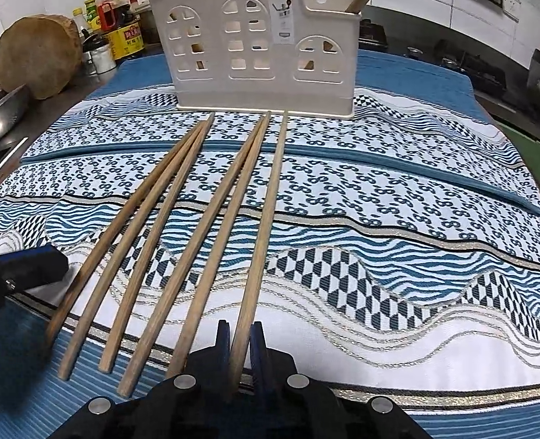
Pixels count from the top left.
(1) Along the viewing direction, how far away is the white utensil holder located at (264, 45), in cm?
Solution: ~20.8 centimetres
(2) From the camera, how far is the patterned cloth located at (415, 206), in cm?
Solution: ~17.5 centimetres
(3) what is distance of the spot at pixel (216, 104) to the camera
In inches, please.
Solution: ~10.6 inches
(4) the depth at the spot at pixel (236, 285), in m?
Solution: ~0.141 metres
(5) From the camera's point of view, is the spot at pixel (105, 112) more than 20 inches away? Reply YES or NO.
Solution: NO
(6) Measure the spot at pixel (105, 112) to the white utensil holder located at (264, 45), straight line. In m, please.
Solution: ~0.235 metres
